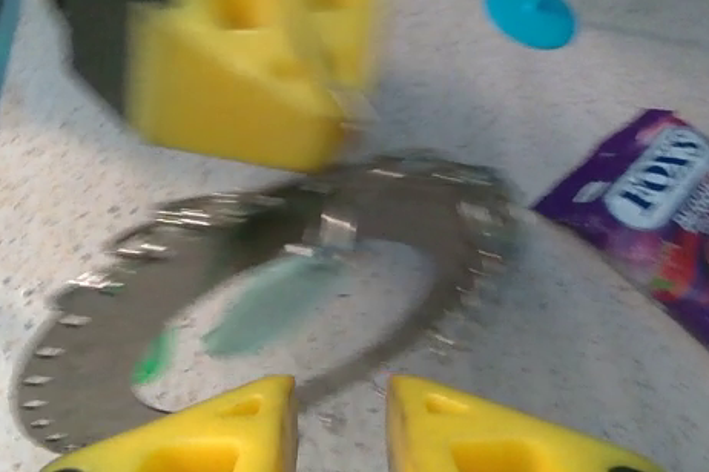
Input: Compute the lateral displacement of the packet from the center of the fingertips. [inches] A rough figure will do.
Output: right 8 inches
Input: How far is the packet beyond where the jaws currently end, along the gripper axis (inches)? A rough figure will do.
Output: approximately 9 inches
